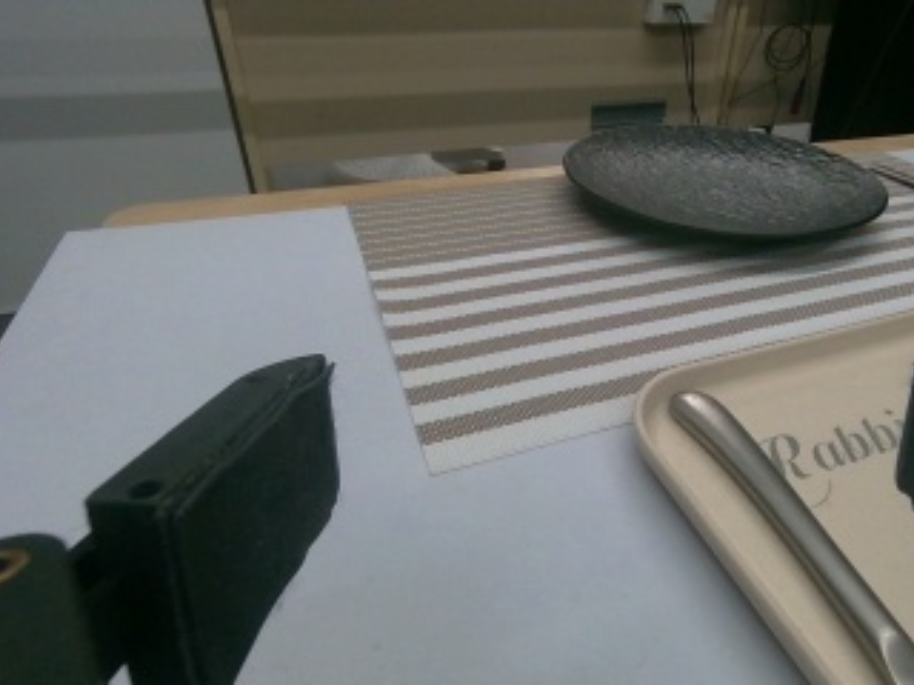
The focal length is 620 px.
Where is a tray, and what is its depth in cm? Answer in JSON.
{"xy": [815, 392], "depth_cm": 24.5}
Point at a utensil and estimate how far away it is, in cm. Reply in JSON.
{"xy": [701, 415], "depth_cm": 22.2}
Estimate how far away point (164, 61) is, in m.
1.12
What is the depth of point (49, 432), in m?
0.21
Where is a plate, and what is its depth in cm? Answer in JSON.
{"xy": [715, 178], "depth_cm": 42.8}
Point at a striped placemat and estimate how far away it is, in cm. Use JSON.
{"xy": [546, 301], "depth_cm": 30.2}
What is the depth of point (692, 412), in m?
0.22
